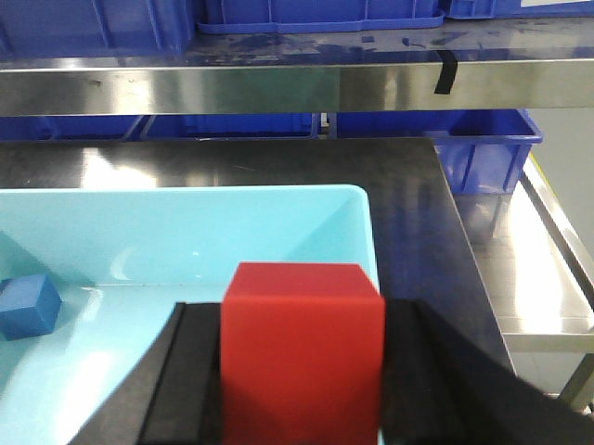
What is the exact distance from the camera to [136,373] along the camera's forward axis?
83 mm

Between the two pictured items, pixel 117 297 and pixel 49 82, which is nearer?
pixel 117 297

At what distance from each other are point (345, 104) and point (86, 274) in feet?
1.09

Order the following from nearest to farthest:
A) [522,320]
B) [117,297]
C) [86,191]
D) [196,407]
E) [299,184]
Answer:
[196,407] → [86,191] → [117,297] → [299,184] → [522,320]

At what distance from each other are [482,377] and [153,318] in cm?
33.3

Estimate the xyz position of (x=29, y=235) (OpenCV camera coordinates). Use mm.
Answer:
(-215, 23, 370)

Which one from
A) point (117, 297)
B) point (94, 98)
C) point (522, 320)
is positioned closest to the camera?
point (117, 297)

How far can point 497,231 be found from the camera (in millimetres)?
1048

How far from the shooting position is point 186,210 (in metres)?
0.35

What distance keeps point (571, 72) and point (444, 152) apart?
55.5 cm

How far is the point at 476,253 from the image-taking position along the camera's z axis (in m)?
0.99

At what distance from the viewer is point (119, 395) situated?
0.08m

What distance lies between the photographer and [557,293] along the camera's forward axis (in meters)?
0.90

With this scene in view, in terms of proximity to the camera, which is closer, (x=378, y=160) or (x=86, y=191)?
(x=86, y=191)

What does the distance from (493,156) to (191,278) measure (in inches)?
34.95

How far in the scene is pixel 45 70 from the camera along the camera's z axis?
532 mm

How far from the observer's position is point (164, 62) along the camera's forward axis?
54.4 centimetres

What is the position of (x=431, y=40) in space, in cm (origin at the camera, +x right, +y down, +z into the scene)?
(17.6, -21.9, 60.8)

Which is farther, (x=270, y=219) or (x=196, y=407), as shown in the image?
(x=270, y=219)

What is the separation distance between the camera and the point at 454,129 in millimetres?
1302

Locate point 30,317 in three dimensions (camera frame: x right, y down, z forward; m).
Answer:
(-0.200, 0.084, 0.347)

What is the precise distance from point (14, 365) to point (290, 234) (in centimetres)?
22.7

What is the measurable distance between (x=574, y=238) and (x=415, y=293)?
75.1 centimetres
